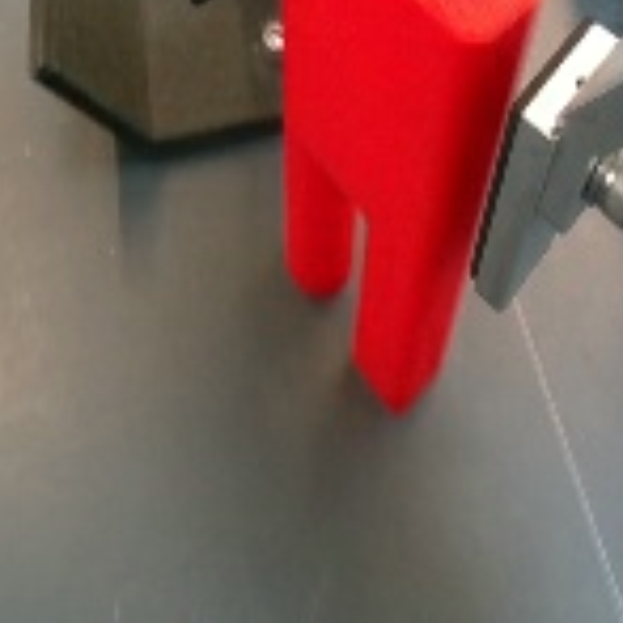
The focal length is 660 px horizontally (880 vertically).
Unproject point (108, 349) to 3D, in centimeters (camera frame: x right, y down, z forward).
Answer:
(-5.7, 0.8, 18.8)

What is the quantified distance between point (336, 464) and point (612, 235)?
4.08 inches

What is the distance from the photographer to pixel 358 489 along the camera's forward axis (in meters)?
0.174

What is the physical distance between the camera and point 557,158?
0.115 m

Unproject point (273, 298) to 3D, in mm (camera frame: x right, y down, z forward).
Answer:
(-11, -3, 195)

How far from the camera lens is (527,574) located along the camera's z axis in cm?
16.6

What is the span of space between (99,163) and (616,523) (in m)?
0.171

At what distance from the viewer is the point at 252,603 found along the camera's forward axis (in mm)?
163

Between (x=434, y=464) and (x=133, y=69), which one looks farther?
(x=133, y=69)

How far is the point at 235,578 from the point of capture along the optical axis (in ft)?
0.543

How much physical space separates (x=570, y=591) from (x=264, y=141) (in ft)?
0.435

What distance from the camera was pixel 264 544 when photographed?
0.553 ft

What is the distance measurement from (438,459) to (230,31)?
5.15 inches

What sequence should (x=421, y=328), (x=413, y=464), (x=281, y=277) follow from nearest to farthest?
1. (x=421, y=328)
2. (x=413, y=464)
3. (x=281, y=277)

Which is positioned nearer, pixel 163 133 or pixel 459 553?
pixel 459 553

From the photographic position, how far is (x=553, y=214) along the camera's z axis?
0.407 ft

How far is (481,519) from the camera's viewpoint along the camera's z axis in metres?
0.171

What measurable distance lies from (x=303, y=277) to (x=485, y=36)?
0.101 metres

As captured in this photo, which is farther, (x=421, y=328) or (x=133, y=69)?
(x=133, y=69)

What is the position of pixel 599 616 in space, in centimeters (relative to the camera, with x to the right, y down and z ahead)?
(6.9, 5.4, 16.3)

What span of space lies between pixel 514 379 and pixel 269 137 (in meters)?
0.097

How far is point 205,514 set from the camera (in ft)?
0.562

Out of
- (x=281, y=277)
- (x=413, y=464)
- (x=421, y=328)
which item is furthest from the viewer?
(x=281, y=277)
